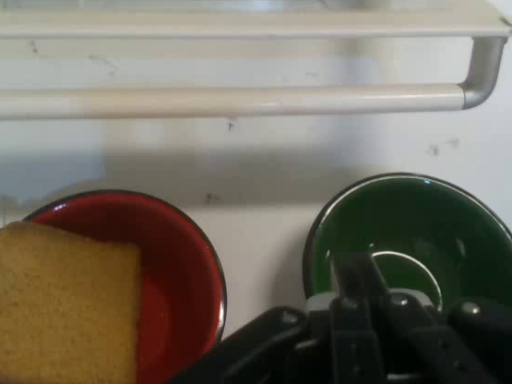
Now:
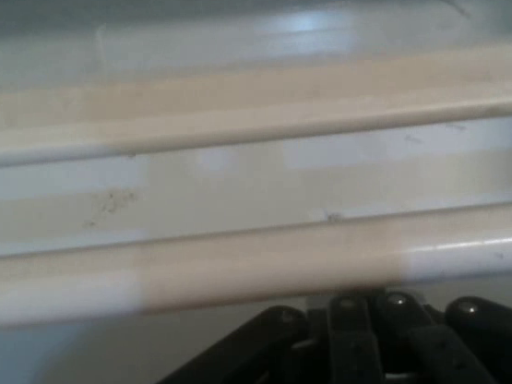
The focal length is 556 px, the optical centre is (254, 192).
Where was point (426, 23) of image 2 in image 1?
[304, 11]
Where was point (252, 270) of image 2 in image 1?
[176, 102]
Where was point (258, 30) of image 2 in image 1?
[198, 4]
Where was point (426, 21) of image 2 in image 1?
[304, 10]
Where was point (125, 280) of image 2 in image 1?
[119, 101]
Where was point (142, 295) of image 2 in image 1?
[127, 108]
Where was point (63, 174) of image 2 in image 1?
[68, 81]
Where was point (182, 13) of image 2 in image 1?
out of view
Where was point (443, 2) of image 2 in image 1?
out of view
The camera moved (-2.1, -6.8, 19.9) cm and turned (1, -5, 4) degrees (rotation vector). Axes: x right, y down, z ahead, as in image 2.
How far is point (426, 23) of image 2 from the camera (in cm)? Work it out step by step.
Same point in image 1: (304, 11)
Lens distortion: small
Corrected for the turn = (304, 11) rotated by (-1, 5, -4) degrees = (340, 15)
Shift in x = 340 - 426 = -86 px
Pixels from centre = 340 - 254 = 86 px
Depth = (focal length × move right - pixels from centre × move ahead) / shift = (556 × (-2.1) - 86 × 19.9) / (-86) = (-1167.6 - 1711.4) / (-86) = -2879 / (-86) = 33.5 cm
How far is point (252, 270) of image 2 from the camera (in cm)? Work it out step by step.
Same point in image 1: (176, 102)
Lens distortion: small
Corrected for the turn = (176, 102) rotated by (-1, 5, -4) degrees = (219, 117)
Shift in y = 117 - 270 = -153 px
Pixels from centre = 117 - 192 = -75 px
Depth = (focal length × move down - pixels from centre × move ahead) / shift = (556 × (-6.8) - (-75) × 19.9) / (-153) = (-3780.8 - (-1492.5)) / (-153) = -2288.3 / (-153) = 15.0 cm
